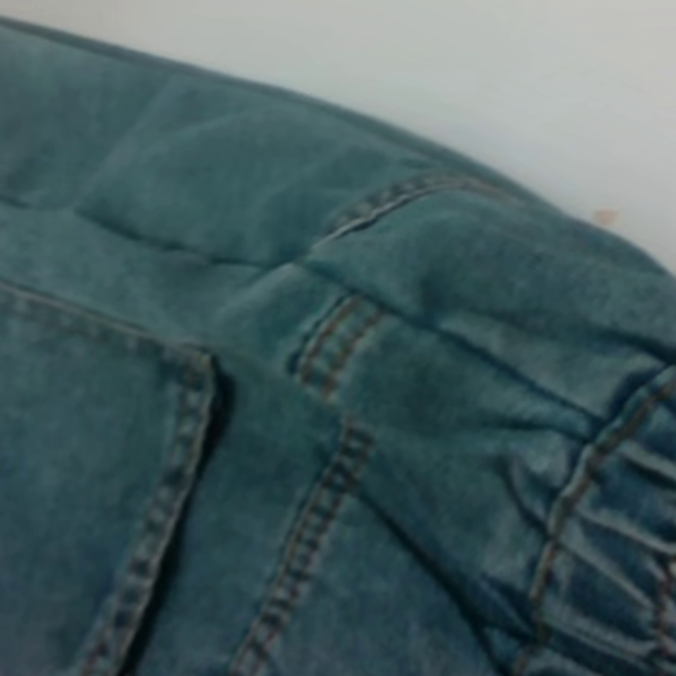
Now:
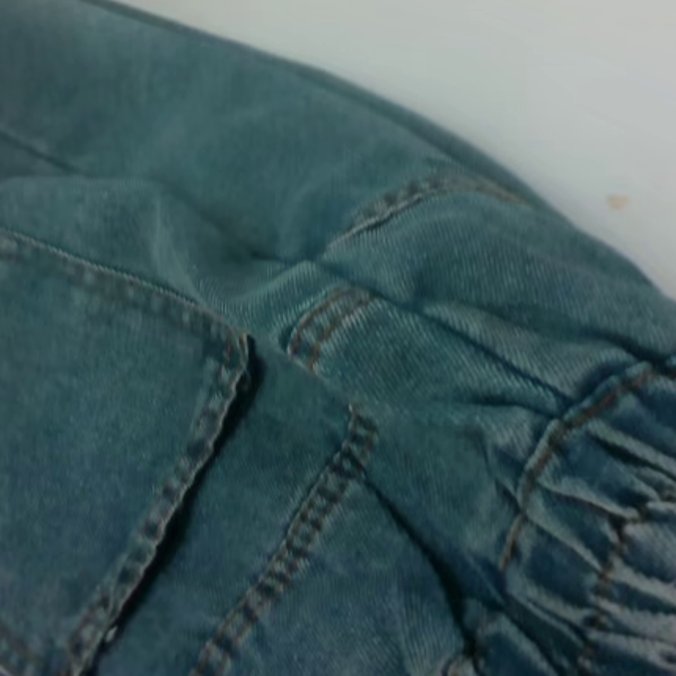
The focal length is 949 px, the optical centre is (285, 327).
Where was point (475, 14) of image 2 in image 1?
[448, 0]
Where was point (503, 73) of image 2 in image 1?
[482, 59]
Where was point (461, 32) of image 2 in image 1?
[434, 19]
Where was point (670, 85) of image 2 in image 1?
[661, 64]
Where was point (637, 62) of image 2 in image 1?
[624, 41]
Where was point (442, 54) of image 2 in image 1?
[416, 43]
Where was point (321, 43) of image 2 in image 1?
[286, 38]
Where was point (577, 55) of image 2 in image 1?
[560, 37]
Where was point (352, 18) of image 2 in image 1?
[318, 9]
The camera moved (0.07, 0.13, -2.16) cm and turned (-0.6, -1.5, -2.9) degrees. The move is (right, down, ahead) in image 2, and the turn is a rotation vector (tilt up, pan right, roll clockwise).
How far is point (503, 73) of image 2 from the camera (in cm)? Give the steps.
In image 1: (482, 59)
Lens distortion: small
Without the rotation = (482, 59) rotated by (0.6, 1.5, 2.9) degrees = (522, 58)
Parallax in x = 522 − 503 = 19 px
Pixels from centre = 522 − 285 = 237 px
Depth = (focal length × move right − pixels from centre × move ahead) / parallax = (949 × 0.07 − 237 × (-2.16)) / 19 = (66.43 − (-511.92)) / 19 = 578.35 / 19 = 30.4 cm
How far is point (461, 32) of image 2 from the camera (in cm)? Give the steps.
In image 1: (434, 19)
Lens distortion: small
Without the rotation = (434, 19) rotated by (0.6, 1.5, 2.9) degrees = (476, 15)
Parallax in y = 15 − 32 = -17 px
Pixels from centre = 15 − 327 = -312 px
Depth = (focal length × move down − pixels from centre × move ahead) / parallax = (949 × 0.13 − (-312) × (-2.16)) / (-17) = (123.37 − 673.92) / (-17) = -550.55 / (-17) = 32.4 cm
